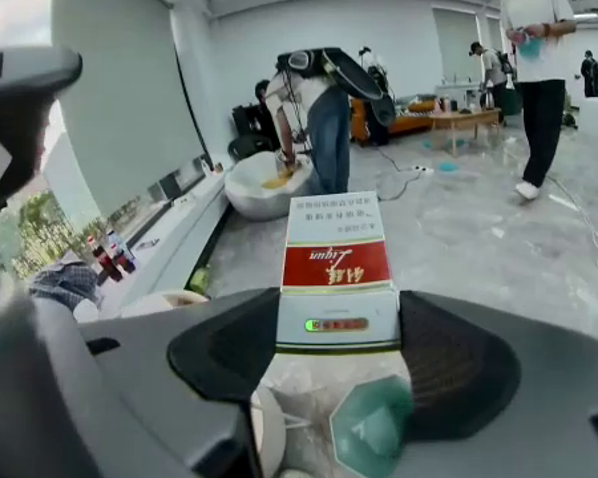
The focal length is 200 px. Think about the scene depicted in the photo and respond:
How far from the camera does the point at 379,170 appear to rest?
1.917m

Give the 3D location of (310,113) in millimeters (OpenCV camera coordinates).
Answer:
(50, -811, 1143)

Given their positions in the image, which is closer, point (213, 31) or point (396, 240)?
point (396, 240)

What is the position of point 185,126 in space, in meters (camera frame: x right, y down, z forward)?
(-1.276, -1.130, 1.859)

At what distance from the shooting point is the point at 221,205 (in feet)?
6.380

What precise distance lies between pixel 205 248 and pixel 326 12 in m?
3.850

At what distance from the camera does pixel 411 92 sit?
2746mm

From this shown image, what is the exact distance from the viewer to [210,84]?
6.741ft

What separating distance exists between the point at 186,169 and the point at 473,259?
8.803 ft

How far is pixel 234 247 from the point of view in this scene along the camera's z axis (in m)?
1.569

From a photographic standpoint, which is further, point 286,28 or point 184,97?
point 286,28

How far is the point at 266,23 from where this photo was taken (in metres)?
2.090

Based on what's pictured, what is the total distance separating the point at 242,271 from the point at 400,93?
3.913m

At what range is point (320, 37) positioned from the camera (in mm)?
2242

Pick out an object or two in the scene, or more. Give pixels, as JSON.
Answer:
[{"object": "carton", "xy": [338, 259]}]

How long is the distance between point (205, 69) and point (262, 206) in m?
2.060

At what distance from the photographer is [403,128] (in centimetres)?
263.0

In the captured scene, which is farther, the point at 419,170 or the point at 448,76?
the point at 448,76
